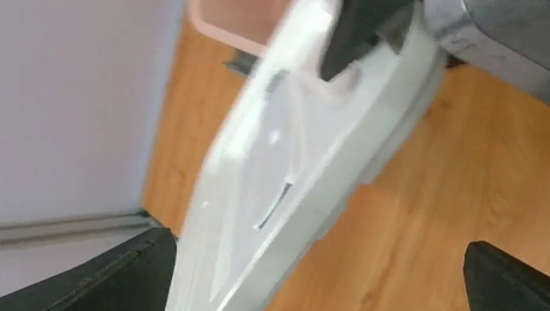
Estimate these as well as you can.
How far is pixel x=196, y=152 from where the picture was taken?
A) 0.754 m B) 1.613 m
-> A)
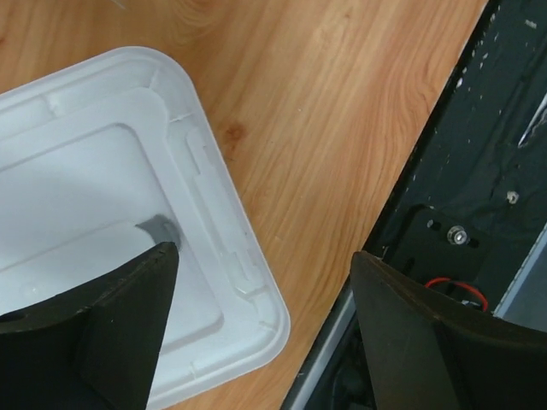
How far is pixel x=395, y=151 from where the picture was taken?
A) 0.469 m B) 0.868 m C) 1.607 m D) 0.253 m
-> D)
